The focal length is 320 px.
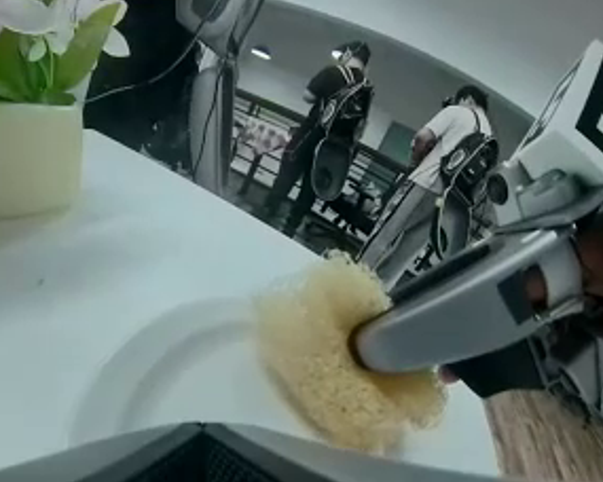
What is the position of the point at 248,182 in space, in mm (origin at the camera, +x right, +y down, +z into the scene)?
(-467, -539, 2910)

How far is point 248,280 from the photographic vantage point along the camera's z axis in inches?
9.67

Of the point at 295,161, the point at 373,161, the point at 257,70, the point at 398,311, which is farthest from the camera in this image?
the point at 257,70

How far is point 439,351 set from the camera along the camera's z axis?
0.429 ft

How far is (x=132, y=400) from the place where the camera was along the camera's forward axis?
10.3 cm

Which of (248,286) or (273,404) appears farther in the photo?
(248,286)

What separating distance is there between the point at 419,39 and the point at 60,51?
10.775 feet

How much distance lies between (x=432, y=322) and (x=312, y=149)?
7.240 ft

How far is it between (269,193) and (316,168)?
0.59 metres

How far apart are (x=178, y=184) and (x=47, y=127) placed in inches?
8.21

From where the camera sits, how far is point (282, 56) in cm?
322.5

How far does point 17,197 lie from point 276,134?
238.3 centimetres

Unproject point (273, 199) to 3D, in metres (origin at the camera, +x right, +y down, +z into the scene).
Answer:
(-0.210, -0.330, 2.573)

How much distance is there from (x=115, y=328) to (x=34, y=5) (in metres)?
0.16

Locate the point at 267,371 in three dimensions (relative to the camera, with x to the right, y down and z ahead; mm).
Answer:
(-16, 69, 163)

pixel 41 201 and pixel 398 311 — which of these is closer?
pixel 398 311

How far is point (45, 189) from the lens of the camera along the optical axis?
17.0cm

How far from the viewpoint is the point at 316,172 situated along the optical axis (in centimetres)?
213.2

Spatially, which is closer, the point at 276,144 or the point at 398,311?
the point at 398,311

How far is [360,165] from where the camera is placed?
283.9cm

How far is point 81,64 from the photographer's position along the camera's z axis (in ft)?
0.59

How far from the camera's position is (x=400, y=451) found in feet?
0.54

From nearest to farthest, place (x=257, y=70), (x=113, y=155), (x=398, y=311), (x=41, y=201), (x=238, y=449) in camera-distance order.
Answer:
(x=238, y=449) → (x=398, y=311) → (x=41, y=201) → (x=113, y=155) → (x=257, y=70)
